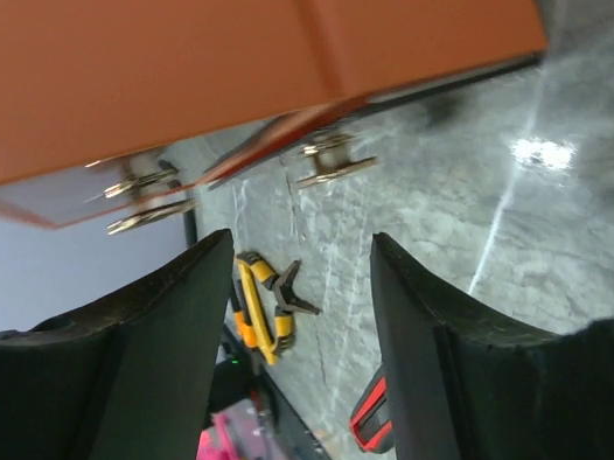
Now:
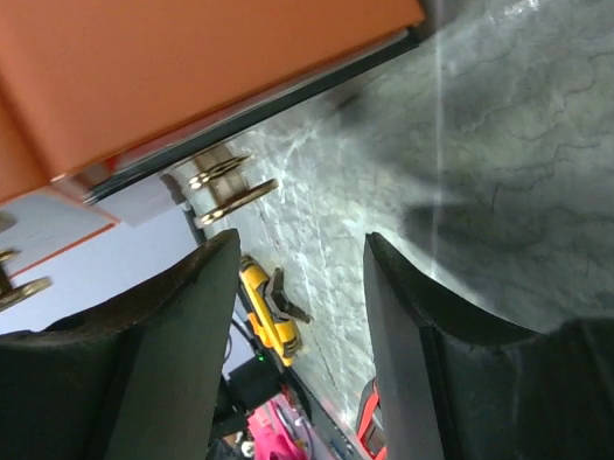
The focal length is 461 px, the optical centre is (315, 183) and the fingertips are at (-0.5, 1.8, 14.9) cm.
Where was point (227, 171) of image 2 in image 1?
[338, 144]
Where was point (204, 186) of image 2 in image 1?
[310, 156]
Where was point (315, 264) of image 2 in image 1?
[348, 254]
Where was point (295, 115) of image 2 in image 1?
[380, 115]
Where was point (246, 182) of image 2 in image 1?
[350, 156]
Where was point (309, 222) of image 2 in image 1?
[356, 212]
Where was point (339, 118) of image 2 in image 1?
[427, 119]
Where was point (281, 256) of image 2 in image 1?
[304, 249]
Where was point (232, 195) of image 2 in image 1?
[335, 166]
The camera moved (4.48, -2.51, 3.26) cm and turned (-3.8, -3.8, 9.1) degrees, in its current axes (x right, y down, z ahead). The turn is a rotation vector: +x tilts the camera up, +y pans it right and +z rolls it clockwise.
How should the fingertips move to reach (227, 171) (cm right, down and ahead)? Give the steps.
Match in image 1: (338, 144)
Lens distortion: small
Without the rotation = (338, 144) rotated by (3.8, 3.8, -9.1) degrees = (360, 107)
Parallax in x = 360 - 227 = 133 px
Pixels from centre = 360 - 315 = 45 px
Depth = (focal length * move right - pixels from centre * move ahead) / parallax = (461 * 4.48 - 45 * 3.26) / 133 = (2065.28 - 146.7) / 133 = 1918.58 / 133 = 14.4 cm
Right of the camera = (x - centre x) * depth / focal length = (227 - 315) * 14.4 / 461 = -2.7 cm
Down from the camera = (y - centre y) * depth / focal length = (171 - 183) * 14.4 / 461 = -0.4 cm
From the fingertips = (right, down, depth) - fingertips = (-2.7, -0.4, 14.4) - (-0.5, 1.8, 14.9) = (-2.2, -2.2, -0.5) cm
Between the fingers? no
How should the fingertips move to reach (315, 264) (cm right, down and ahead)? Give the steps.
Match in image 1: (348, 254)
Lens distortion: small
Without the rotation = (348, 254) rotated by (3.8, 3.8, -9.1) degrees = (387, 215)
Parallax in x = 387 - 315 = 72 px
Pixels from centre = 387 - 315 = 72 px
Depth = (focal length * move right - pixels from centre * move ahead) / parallax = (461 * 4.48 - 72 * 3.26) / 72 = (2065.28 - 234.72) / 72 = 1830.56 / 72 = 25.4 cm
Right of the camera = (x - centre x) * depth / focal length = (315 - 315) * 25.4 / 461 = 0.0 cm
Down from the camera = (y - centre y) * depth / focal length = (264 - 183) * 25.4 / 461 = 4.5 cm
From the fingertips = (right, down, depth) - fingertips = (0.0, 4.5, 25.4) - (-0.5, 1.8, 14.9) = (0.5, 2.7, 10.5) cm
Between the fingers? no
